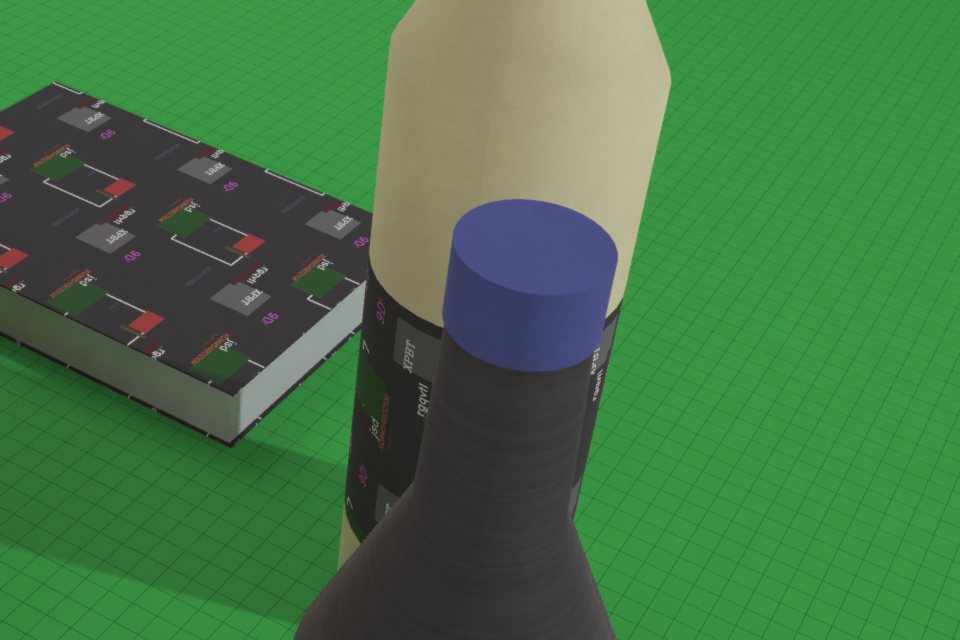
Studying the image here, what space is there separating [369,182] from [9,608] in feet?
1.122

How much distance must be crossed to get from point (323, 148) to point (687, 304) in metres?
0.225

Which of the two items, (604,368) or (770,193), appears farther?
(770,193)

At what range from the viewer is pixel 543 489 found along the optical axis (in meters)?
0.299

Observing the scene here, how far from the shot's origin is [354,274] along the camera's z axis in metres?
0.729

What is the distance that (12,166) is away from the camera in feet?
2.510

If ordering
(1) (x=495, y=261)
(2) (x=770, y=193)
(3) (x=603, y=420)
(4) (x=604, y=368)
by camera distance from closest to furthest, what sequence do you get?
(1) (x=495, y=261), (4) (x=604, y=368), (3) (x=603, y=420), (2) (x=770, y=193)

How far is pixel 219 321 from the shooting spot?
689mm

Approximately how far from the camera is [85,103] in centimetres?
82.0

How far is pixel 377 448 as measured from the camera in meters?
0.546

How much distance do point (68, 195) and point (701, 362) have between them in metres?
0.315

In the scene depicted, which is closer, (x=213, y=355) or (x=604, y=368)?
(x=604, y=368)

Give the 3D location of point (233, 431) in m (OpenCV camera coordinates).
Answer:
(-0.105, 0.048, 0.669)

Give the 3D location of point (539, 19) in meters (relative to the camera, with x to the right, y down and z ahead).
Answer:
(0.017, -0.086, 0.446)

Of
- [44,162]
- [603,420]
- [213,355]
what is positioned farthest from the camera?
[44,162]

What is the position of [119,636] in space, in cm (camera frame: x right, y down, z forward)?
(-13.4, 11.7, 58.1)

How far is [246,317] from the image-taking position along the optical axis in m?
0.693

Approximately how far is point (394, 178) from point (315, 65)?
0.478m

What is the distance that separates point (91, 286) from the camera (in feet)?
2.287

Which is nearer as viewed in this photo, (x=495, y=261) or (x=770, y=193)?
(x=495, y=261)

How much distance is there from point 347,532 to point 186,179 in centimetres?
25.6

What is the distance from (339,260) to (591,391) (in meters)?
0.234

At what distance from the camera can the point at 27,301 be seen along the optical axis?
2.262 feet
